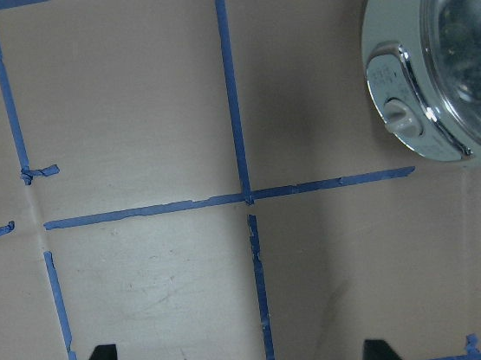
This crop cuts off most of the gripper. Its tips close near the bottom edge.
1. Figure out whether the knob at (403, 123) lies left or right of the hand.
My answer: right.
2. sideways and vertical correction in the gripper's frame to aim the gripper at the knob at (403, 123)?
The gripper should go 6.3 inches right and 4.4 inches up.
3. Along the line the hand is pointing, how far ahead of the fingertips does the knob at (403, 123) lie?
About 7.9 inches.
